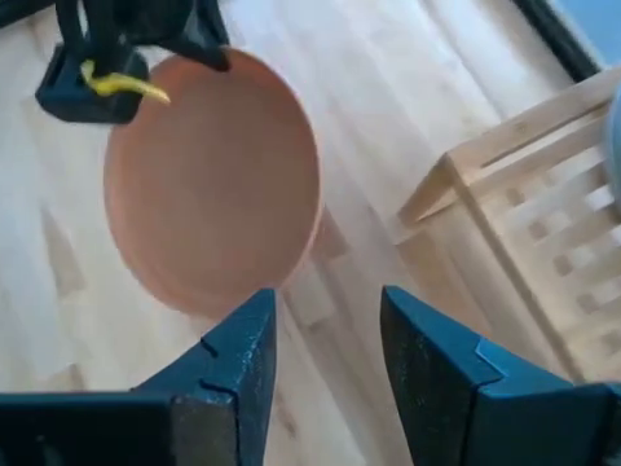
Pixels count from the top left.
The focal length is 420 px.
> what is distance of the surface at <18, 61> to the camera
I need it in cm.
approx. 49.6 centimetres
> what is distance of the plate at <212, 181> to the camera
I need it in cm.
approx. 29.7 centimetres
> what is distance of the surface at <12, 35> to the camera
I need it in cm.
approx. 50.3 centimetres
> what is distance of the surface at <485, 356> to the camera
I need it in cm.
approx. 7.0 centimetres
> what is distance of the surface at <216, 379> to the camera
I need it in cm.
approx. 6.1 centimetres
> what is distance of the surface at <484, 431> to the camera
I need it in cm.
approx. 6.1 centimetres
